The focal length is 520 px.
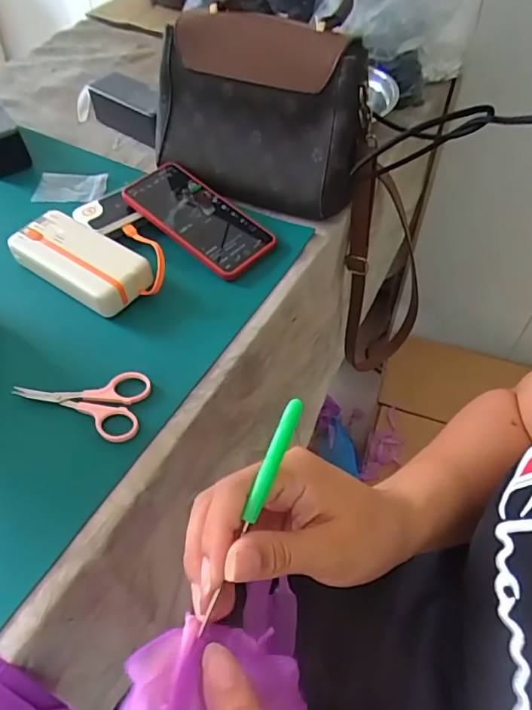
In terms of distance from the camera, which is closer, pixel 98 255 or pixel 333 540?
pixel 333 540

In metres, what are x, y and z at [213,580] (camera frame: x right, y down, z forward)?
(-0.023, 0.101, 0.234)

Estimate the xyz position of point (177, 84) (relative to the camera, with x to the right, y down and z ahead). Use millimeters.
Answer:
(-95, -291, 564)

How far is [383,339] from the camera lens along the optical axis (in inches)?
56.60

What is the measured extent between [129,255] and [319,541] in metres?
0.355

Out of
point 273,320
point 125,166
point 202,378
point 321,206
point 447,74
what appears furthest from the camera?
point 447,74

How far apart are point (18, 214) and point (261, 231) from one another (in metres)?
0.282

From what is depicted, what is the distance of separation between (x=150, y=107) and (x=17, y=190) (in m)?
0.186

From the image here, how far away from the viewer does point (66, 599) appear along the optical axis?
0.361m

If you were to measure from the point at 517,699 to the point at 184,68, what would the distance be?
57.9cm

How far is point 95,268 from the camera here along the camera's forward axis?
0.501 meters

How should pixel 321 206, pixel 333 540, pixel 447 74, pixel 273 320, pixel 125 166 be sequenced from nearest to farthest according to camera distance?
1. pixel 333 540
2. pixel 273 320
3. pixel 321 206
4. pixel 125 166
5. pixel 447 74

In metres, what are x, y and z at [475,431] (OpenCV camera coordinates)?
(0.157, 0.057, 0.393)

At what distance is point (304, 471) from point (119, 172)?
0.515 meters

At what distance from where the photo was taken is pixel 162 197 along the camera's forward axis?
56.5cm

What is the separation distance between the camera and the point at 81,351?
0.489m

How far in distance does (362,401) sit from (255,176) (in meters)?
0.967

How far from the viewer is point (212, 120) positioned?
0.563 metres

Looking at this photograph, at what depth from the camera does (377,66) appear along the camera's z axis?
691 mm

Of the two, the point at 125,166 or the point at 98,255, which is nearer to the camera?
the point at 98,255

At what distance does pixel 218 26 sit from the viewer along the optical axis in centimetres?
51.1

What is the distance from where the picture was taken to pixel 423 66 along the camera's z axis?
75.6 cm
